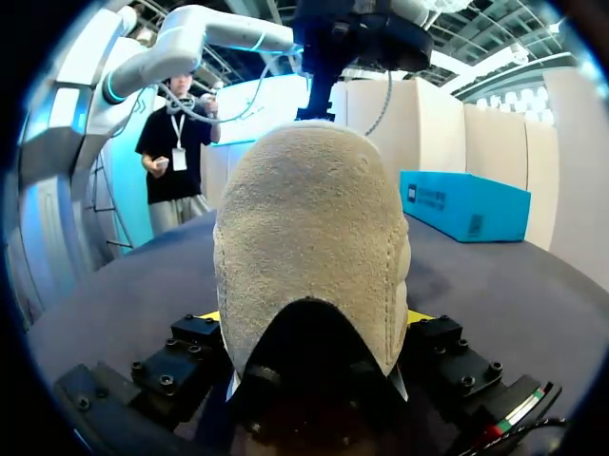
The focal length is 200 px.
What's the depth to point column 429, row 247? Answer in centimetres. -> I'd estimate 31.5 cm.
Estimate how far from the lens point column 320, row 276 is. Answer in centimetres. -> Approximately 6.5 cm.
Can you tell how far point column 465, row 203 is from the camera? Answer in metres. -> Roughly 0.318 m from the viewpoint.
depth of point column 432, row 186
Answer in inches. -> Around 17.4 in.
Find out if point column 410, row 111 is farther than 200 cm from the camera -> Nope.
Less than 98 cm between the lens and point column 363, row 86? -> Nope.
